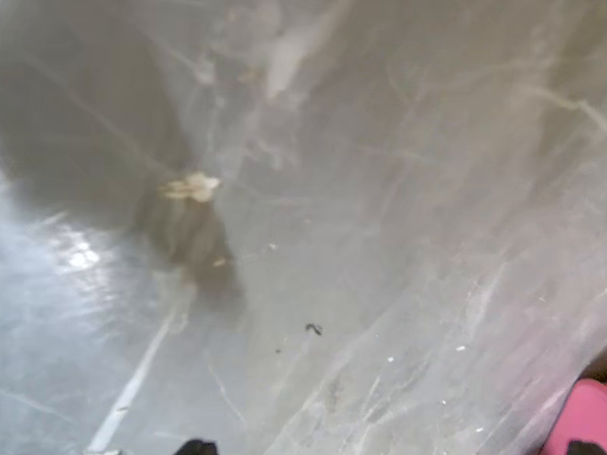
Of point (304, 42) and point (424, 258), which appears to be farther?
point (424, 258)

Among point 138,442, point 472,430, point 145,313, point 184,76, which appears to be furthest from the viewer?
point 472,430

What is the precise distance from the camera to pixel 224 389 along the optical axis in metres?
0.137

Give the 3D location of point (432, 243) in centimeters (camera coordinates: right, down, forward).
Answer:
(3.7, 0.4, 12.6)

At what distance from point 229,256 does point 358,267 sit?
0.112 ft

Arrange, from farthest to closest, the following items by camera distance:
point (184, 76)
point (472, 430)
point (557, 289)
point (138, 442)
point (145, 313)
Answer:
point (472, 430) → point (557, 289) → point (138, 442) → point (145, 313) → point (184, 76)

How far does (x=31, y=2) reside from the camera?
7.2cm

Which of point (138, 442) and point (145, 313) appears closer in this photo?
point (145, 313)

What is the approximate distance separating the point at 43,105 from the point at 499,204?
4.18 inches

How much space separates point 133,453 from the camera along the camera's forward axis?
5.59 inches

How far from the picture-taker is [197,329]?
0.394 ft

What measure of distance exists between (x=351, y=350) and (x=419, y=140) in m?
0.068

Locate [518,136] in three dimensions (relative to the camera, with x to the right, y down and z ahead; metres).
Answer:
(0.056, -0.022, 0.112)

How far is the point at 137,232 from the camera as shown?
3.91 inches

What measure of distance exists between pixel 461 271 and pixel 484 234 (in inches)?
0.54

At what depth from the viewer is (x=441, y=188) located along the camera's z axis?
0.115 m

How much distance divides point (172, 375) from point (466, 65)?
3.96 inches

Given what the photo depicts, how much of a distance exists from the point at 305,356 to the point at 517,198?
7.5 centimetres

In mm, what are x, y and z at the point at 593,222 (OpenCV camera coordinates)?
(99, -2, 144)

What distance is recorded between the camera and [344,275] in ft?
0.406

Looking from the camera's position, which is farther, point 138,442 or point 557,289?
point 557,289

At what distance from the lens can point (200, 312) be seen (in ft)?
0.383

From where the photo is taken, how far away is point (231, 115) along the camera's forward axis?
0.089m
